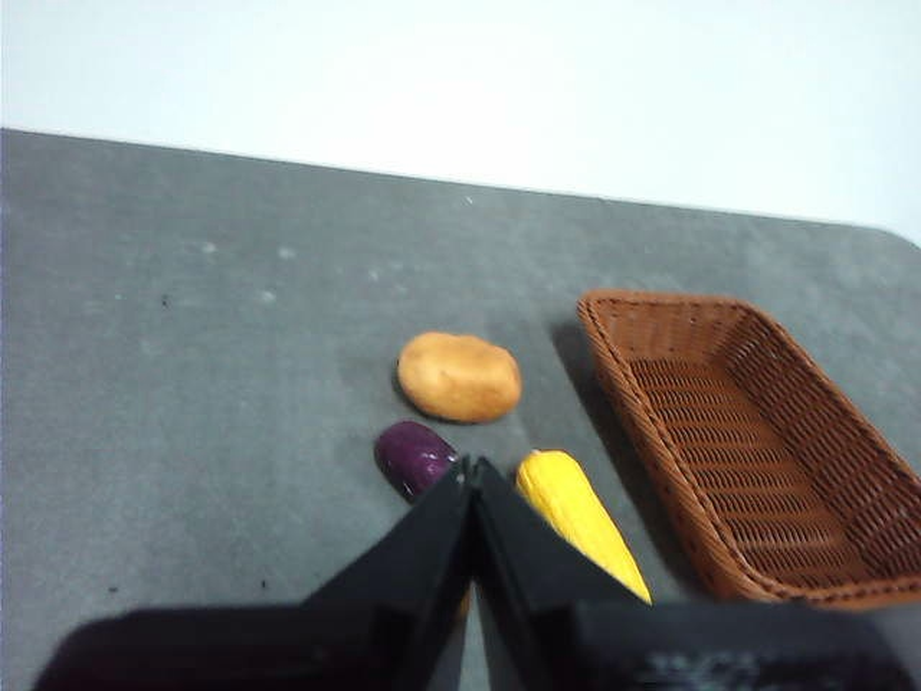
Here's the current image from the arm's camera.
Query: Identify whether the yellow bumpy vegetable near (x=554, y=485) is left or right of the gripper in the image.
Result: Right
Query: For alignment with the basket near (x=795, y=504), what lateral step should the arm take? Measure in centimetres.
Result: Right by 23.6 centimetres
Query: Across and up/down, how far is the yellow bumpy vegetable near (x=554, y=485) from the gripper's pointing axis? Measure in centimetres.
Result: Right by 5.1 centimetres and down by 15.0 centimetres
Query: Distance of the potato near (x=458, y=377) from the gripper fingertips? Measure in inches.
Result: 12.3 inches
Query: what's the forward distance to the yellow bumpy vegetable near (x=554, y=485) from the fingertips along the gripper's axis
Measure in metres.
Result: 0.233 metres
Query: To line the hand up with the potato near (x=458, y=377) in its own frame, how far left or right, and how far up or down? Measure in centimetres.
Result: Left by 0.9 centimetres and down by 10.4 centimetres
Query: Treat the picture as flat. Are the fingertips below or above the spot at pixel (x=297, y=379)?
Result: Below
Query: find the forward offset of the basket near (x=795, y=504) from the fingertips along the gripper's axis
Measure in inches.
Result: 11.6 inches
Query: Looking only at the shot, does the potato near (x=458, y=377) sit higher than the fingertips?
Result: Yes
